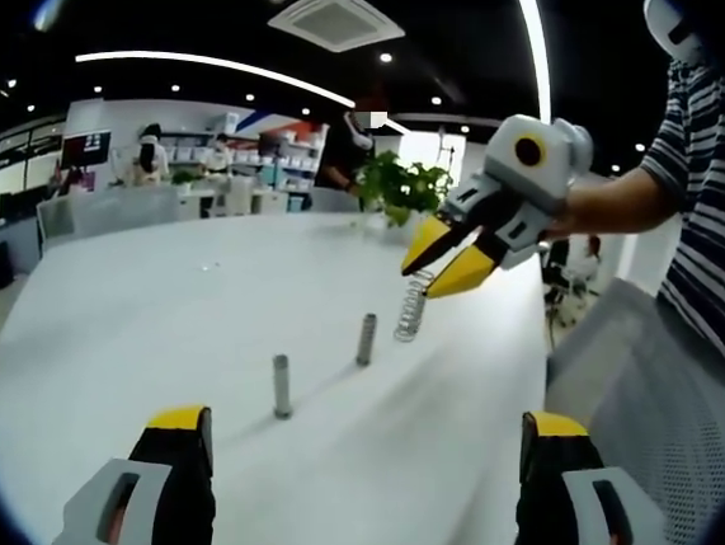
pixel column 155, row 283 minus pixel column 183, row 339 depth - 4.6 inches.
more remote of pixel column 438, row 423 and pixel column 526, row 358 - Pixel column 526, row 358.
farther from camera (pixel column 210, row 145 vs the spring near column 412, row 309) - Pixel column 210, row 145.
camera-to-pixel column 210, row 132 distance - 150.0 inches.
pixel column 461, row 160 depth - 180.1 inches.
